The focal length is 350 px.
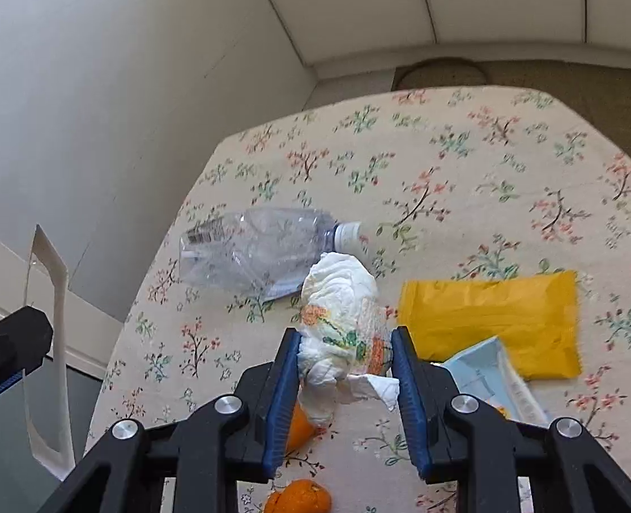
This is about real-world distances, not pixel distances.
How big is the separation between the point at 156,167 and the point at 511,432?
2.085 feet

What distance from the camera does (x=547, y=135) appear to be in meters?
0.270

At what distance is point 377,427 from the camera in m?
0.216

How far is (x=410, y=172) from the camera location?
12.11 inches

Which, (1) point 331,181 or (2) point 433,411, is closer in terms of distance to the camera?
(2) point 433,411

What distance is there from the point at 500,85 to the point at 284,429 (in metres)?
0.897

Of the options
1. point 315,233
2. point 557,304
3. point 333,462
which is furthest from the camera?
point 315,233

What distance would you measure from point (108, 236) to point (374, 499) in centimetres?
51.9

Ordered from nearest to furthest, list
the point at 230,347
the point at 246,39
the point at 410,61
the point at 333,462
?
the point at 333,462 < the point at 230,347 < the point at 246,39 < the point at 410,61

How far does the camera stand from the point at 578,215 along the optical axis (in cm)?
22.6

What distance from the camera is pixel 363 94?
35.22 inches

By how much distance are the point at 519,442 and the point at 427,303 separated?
18.0cm

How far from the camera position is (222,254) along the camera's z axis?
312 millimetres

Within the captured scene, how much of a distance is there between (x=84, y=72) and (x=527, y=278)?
0.635 m

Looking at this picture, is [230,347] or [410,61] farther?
[410,61]

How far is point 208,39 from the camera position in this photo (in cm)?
62.4

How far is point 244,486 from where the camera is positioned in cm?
22.8

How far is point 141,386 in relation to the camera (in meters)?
0.317

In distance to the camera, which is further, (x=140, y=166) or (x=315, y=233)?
(x=140, y=166)

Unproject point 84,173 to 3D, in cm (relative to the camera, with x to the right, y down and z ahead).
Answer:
(-36.1, -12.6, 44.4)

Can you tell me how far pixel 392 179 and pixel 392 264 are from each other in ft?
0.279

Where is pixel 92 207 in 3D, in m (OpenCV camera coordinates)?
(-0.353, -0.074, 0.465)

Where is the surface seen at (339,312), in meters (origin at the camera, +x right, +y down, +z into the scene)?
(0.008, 0.018, 0.113)
